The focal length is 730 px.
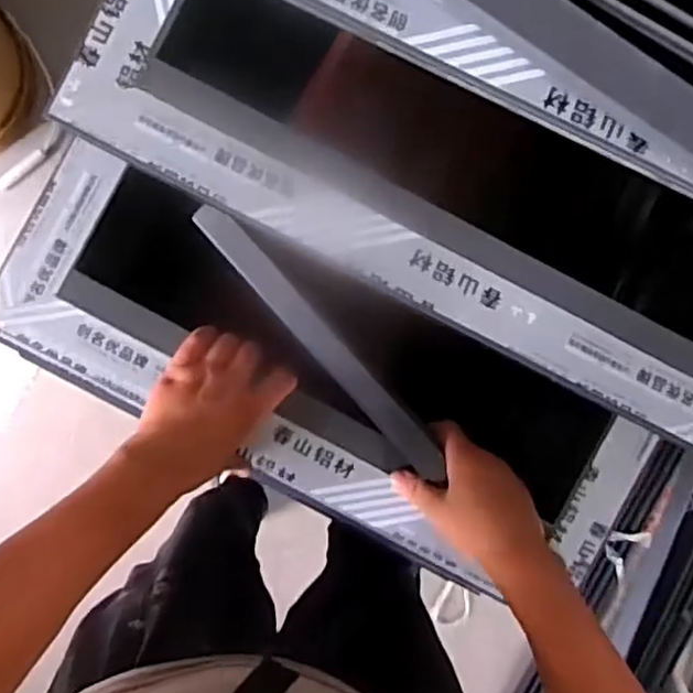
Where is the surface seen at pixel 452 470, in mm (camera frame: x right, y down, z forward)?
(81, 96, 567)

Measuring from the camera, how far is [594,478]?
63.0 centimetres

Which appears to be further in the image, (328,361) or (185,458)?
(328,361)

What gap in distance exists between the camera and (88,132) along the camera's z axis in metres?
0.49

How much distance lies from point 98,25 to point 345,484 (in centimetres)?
38.9

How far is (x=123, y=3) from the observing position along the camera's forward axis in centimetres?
49.1

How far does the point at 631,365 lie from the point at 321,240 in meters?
0.24

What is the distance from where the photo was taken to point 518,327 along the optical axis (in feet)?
1.73

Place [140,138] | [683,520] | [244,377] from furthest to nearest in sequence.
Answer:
[683,520], [244,377], [140,138]

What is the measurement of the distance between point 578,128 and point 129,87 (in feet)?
0.98

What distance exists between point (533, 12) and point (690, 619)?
1399 mm

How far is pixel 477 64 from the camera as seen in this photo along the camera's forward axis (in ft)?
1.45

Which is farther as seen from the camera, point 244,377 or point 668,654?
point 668,654

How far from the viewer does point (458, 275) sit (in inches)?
20.51

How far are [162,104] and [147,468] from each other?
25.4cm

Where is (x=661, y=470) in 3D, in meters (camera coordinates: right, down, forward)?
(0.609, 0.241, 1.440)

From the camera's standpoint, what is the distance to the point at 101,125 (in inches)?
19.50

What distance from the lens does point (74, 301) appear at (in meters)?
0.57

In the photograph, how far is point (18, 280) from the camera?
1.867 feet

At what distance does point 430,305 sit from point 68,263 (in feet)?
0.95

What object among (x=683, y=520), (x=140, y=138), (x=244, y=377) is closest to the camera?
(x=140, y=138)

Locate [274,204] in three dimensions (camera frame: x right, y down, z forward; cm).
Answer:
(-5.1, -10.0, 51.2)
